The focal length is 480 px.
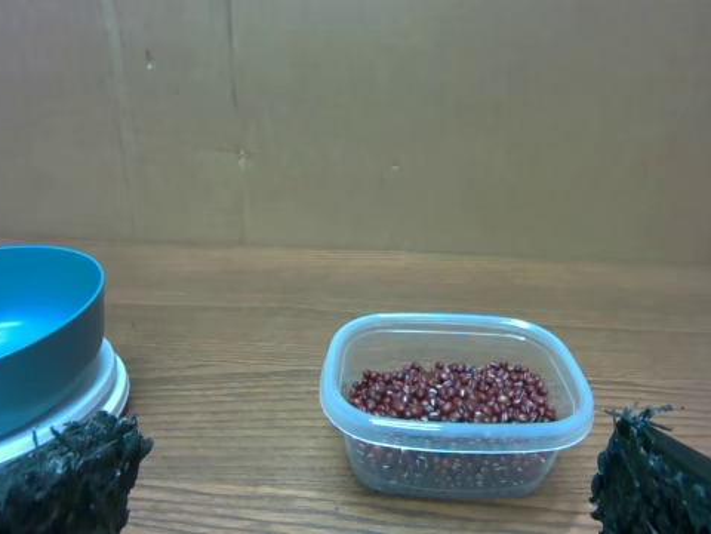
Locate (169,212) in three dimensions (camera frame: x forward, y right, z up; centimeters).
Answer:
(63.7, -24.2, 7.1)

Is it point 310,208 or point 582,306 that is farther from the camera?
point 310,208

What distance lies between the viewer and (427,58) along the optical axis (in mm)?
540

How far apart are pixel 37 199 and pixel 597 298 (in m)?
0.71

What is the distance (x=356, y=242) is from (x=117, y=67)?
35.0cm

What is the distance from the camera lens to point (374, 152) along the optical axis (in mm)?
588

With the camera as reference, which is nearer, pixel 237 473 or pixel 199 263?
pixel 237 473

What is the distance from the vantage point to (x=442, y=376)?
1.093 ft

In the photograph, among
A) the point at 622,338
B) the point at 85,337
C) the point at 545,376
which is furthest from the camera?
the point at 622,338

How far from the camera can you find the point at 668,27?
505 mm

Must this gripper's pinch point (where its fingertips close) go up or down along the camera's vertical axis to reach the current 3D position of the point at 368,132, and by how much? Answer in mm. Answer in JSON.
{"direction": "up", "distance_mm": 196}

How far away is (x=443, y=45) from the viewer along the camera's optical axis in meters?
0.53

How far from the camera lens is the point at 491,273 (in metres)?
0.58

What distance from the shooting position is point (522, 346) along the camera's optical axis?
13.38 inches

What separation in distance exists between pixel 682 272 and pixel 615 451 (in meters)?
0.62

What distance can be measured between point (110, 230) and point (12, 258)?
29.3cm

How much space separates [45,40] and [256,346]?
44.3cm

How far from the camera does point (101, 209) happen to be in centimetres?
64.2

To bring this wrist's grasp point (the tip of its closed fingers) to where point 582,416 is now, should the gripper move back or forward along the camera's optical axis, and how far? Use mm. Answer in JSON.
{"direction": "forward", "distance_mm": 162}

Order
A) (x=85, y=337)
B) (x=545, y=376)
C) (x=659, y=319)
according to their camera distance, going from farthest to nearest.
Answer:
(x=659, y=319), (x=545, y=376), (x=85, y=337)

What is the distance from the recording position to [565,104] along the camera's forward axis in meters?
0.55

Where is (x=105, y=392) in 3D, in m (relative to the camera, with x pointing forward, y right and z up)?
(0.338, -0.172, -0.086)

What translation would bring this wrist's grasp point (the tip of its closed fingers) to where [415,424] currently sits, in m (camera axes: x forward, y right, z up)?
(0.156, 0.028, -0.048)

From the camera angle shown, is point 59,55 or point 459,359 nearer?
point 459,359

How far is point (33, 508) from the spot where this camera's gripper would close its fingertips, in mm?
56

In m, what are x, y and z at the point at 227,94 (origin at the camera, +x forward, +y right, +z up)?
(0.573, -0.151, 0.204)

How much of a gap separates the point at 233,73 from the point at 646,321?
532mm
